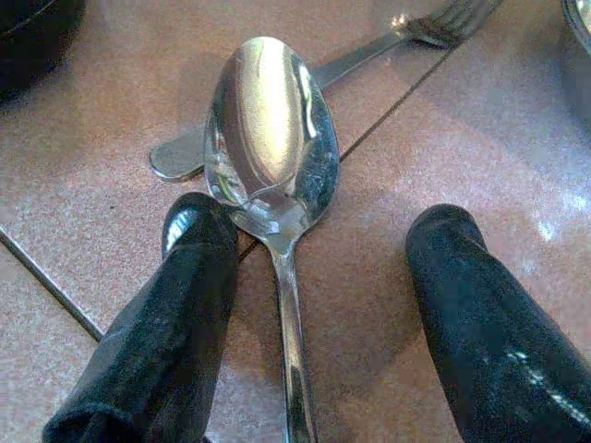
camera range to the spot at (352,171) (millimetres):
128
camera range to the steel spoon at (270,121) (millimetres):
112
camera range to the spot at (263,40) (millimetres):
120
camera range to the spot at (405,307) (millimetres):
105
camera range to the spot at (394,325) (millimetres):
103
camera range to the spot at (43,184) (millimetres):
119
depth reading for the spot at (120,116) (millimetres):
134
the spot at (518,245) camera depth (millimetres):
120
